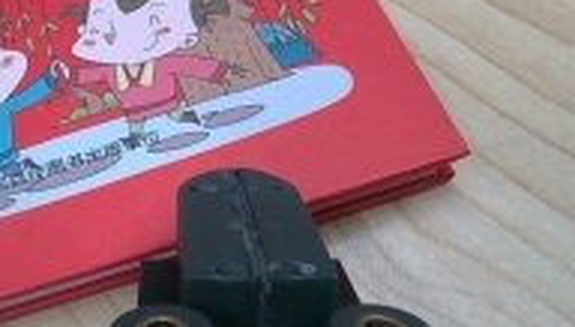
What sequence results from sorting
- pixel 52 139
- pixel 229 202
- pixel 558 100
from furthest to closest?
pixel 558 100, pixel 52 139, pixel 229 202

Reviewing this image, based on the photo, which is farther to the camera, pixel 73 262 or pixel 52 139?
pixel 52 139

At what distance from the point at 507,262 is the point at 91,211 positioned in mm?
72

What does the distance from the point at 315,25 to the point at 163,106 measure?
41 millimetres

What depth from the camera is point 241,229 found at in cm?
8.0

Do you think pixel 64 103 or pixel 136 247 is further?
pixel 64 103

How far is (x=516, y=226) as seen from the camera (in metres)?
0.123

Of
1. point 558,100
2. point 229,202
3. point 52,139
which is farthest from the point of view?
point 558,100

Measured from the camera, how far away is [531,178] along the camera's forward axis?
0.423 feet

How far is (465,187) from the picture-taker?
12.8 cm

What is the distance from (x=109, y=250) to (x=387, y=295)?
5.1 cm

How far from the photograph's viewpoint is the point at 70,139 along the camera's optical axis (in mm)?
115

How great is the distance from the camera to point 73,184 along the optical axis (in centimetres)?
9.5

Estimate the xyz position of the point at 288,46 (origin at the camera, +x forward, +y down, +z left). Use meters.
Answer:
(0.121, -0.021, 0.000)

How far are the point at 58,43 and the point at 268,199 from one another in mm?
55

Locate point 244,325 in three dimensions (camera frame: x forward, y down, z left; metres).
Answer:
(0.073, 0.018, 0.005)

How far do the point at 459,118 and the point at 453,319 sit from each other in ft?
0.135

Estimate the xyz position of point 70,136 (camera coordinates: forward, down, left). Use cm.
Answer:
(11.5, -0.5, 4.0)

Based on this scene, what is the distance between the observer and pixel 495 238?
0.401ft

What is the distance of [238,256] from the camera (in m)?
0.075

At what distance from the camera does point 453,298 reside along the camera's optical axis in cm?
11.6

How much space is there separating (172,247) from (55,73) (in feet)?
0.145

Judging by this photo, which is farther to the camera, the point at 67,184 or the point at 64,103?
the point at 64,103
